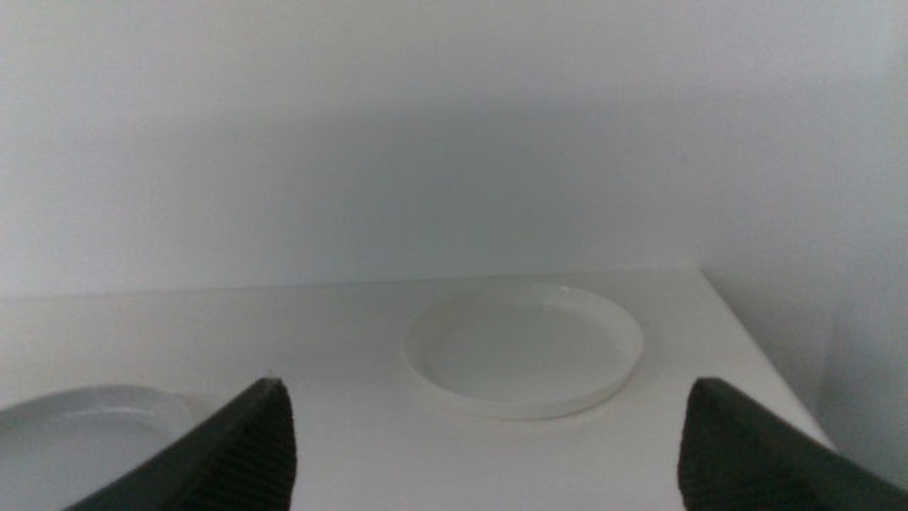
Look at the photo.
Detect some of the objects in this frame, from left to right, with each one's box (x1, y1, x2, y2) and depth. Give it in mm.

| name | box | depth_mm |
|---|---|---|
| white plate | [0, 386, 193, 510] | 436 |
| white plate | [403, 284, 643, 419] | 509 |

